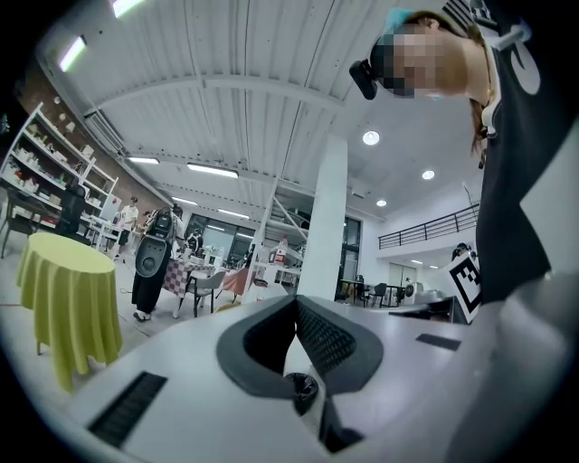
Okay, pixel column 272, row 162 versus pixel column 409, row 240: which one's closer to the camera?
Answer: Pixel column 272, row 162.
camera to pixel column 287, row 250 distance pls
Answer: Roughly 1.51 m.
Which is closer to the camera if you compare pixel column 393, row 121 and pixel column 307, row 136?
Answer: Pixel column 307, row 136.
Estimate the true distance between pixel column 272, row 162 and pixel column 169, row 223.
Answer: Roughly 2.08 m.
Depth reading at pixel column 292, row 158?
Answer: Roughly 2.38 m.
Looking at this photo, what's the depth of pixel column 169, row 223?
Answer: Roughly 1.36 m.
